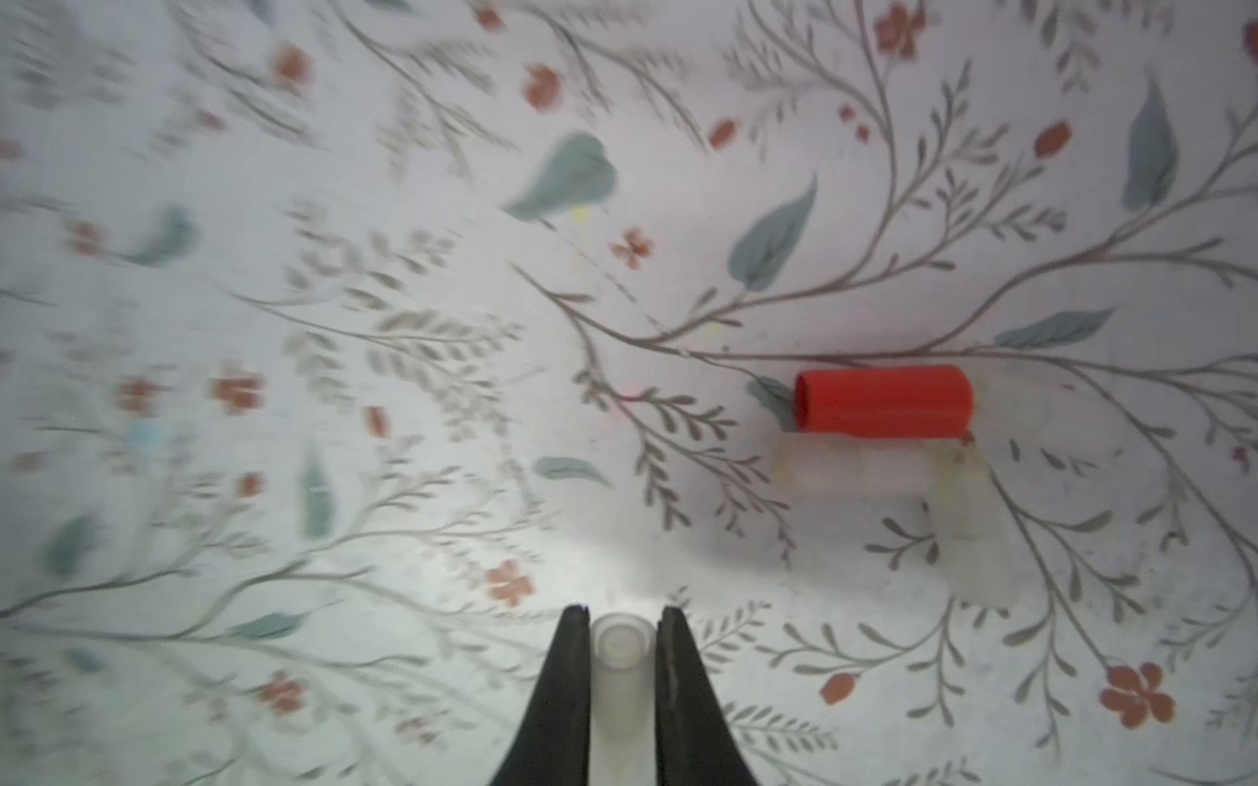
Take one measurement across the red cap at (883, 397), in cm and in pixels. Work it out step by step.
True size ≈ 1.6 cm
Edge pixels: (882, 368), (885, 437)
Size in pixels = √((885 − 882)² + (437 − 368)²) = 69 px
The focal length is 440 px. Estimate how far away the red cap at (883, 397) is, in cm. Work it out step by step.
Distance from the camera = focal length × true size / size in pixels = 440 × 1.6 / 69 = 10.2 cm
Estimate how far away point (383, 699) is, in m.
0.14
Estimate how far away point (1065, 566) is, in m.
0.12
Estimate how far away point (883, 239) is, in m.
0.12
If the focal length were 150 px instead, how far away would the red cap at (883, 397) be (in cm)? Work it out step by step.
Distance from the camera = focal length × true size / size in pixels = 150 × 1.6 / 69 = 3.5 cm
